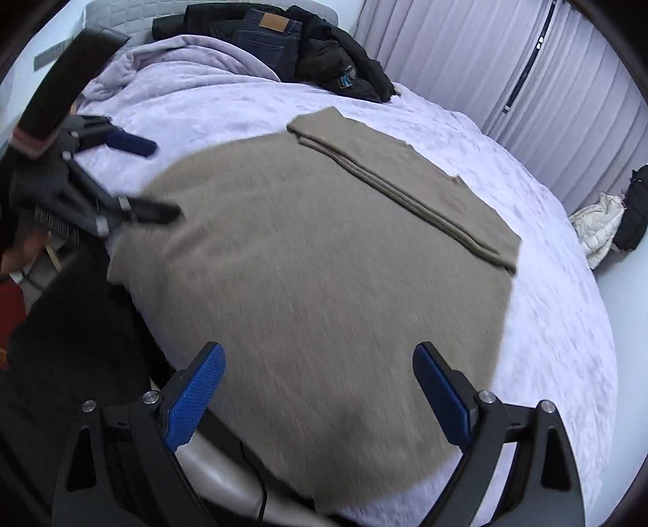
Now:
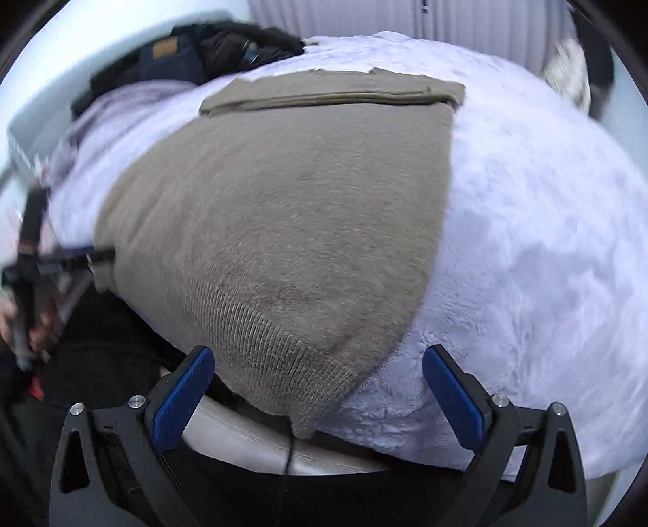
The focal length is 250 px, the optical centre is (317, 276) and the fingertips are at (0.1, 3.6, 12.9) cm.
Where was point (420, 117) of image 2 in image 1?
[489, 285]
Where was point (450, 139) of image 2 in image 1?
[503, 327]
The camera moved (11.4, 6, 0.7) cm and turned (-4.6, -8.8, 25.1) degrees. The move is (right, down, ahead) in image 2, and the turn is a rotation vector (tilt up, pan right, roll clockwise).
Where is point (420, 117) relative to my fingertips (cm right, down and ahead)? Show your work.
Match in image 1: (489, 285)
Lens distortion: too large to triangulate
Depth ≈ 19.8 cm
Right of the camera ≈ 10.4 cm
Down from the camera ≈ -16.1 cm
Offset = (right, down, depth) - fingertips = (10.4, -16.1, 19.8) - (0.1, 3.6, 12.9) = (10.3, -19.7, 6.9) cm
Is that point where the fingertips would close? no
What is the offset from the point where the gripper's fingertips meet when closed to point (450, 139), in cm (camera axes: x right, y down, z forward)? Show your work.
Match in image 1: (503, 327)
Lens distortion: too large to triangulate
Depth ≈ 17.3 cm
Right of the camera ≈ 11.8 cm
Down from the camera ≈ -12.2 cm
Offset = (right, down, depth) - fingertips = (11.8, -12.2, 17.3) - (0.1, 3.6, 12.9) = (11.7, -15.8, 4.4) cm
Is that point where the fingertips would close? no
